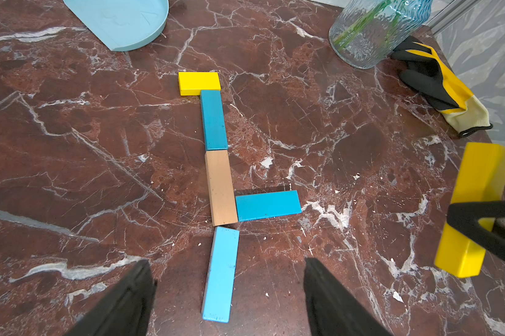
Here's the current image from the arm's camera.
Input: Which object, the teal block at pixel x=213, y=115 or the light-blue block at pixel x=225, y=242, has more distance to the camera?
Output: Farther: the teal block
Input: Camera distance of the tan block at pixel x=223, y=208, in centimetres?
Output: 26 cm.
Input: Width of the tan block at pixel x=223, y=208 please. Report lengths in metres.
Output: It's about 0.03 m across.
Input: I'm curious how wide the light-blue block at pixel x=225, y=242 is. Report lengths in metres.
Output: 0.03 m
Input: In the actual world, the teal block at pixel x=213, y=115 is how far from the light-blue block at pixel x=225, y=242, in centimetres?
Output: Estimated: 16 cm.
